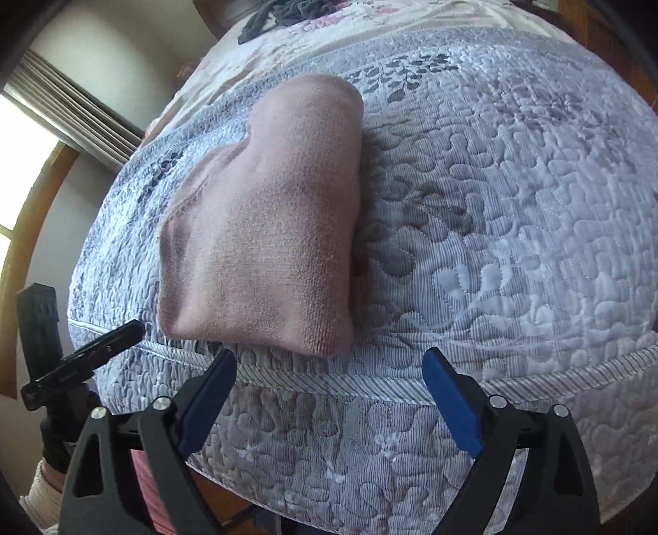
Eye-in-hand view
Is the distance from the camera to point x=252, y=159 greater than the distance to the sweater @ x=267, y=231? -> yes
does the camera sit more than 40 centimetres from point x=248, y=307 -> no
